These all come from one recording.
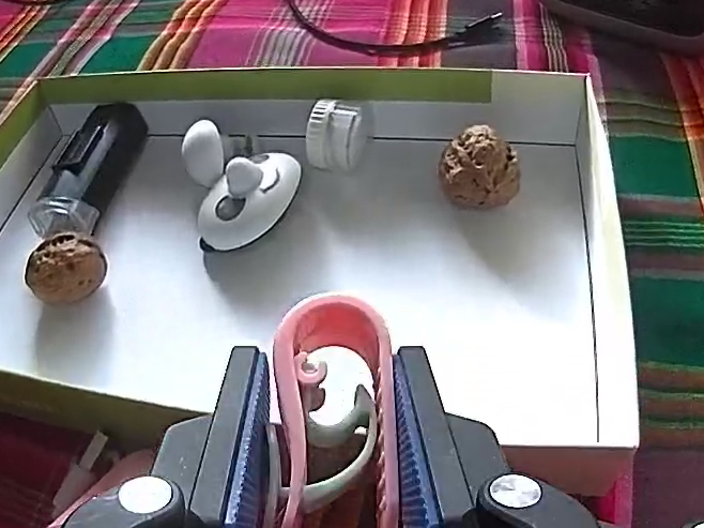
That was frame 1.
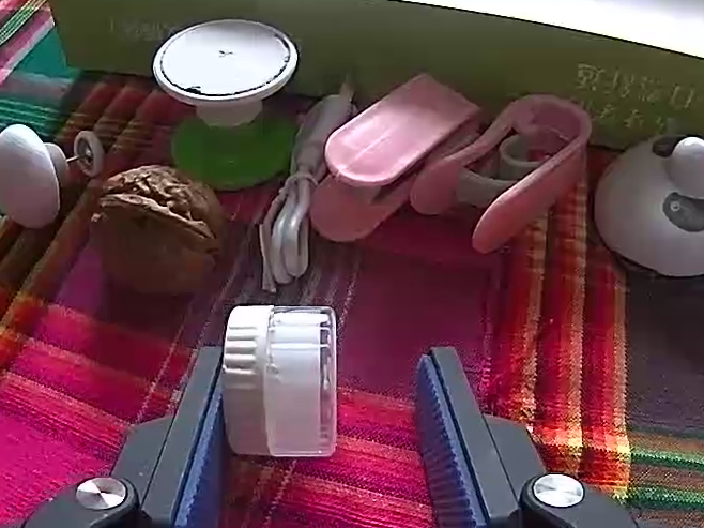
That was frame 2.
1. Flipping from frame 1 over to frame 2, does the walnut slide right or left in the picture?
left
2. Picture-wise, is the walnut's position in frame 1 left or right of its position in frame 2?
right
